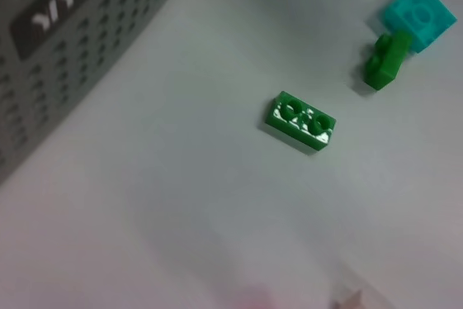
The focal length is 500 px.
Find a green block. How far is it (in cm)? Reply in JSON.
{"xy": [291, 116], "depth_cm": 23.9}
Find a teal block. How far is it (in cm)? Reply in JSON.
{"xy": [418, 13], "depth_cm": 28.8}
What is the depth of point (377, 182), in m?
0.254
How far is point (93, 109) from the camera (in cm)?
22.4
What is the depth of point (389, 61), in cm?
26.3
